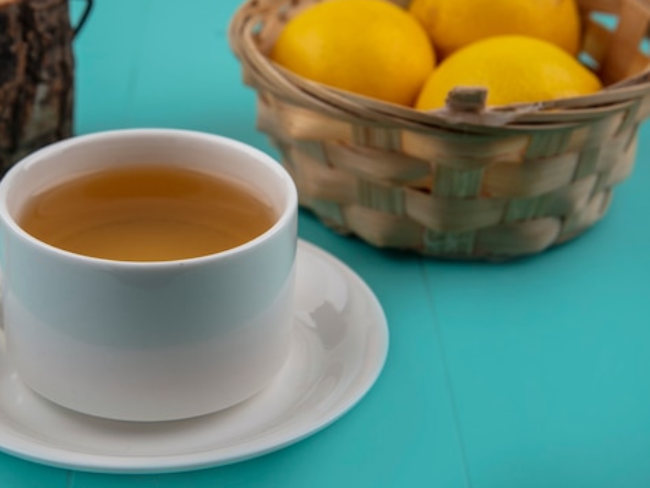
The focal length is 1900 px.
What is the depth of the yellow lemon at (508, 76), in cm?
75.3
